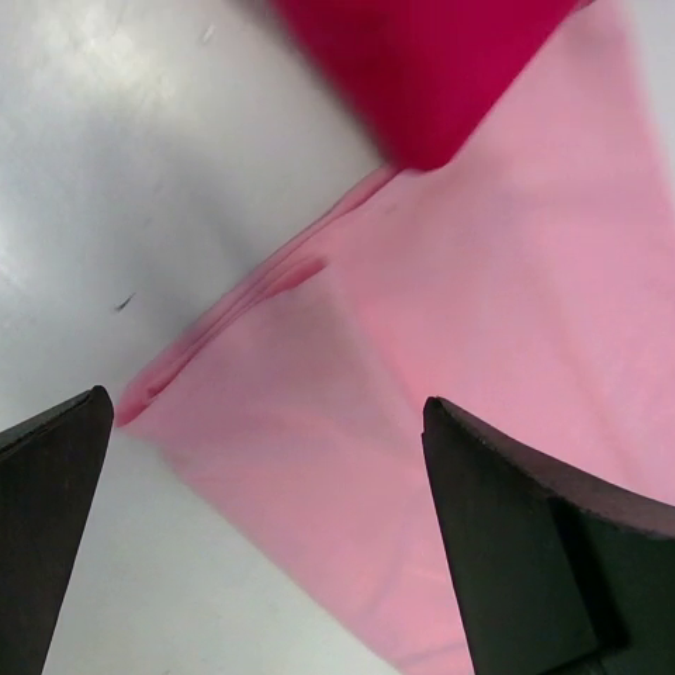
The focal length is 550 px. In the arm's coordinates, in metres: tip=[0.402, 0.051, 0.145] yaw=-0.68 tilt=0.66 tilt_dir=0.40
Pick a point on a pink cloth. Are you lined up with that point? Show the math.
Pink cloth: at (515, 281)
Going straight down, the gripper lands at: (183, 298)
Gap right in the image ≈ 0.193 m
Gap up in the image ≈ -0.002 m
Image right, in the arm's axes = (cos(yaw), sin(yaw)) = (cos(-0.68), sin(-0.68)) = (0.778, -0.629)
Image up, in the arm's axes = (-sin(yaw), cos(yaw)) = (0.629, 0.778)
Move = gap right × image right + gap up × image up = 0.193 × (0.778, -0.629) + (-0.002) × (0.629, 0.778) = (0.149, -0.123) m
Goal = tip + move = (0.402, 0.051) + (0.149, -0.123) = (0.551, -0.072) m
Length of the move = √(0.149² + (-0.123)²) = 0.193 m
Lined up (within 0.02 m)? 0.193 ≥ 0.02, so no
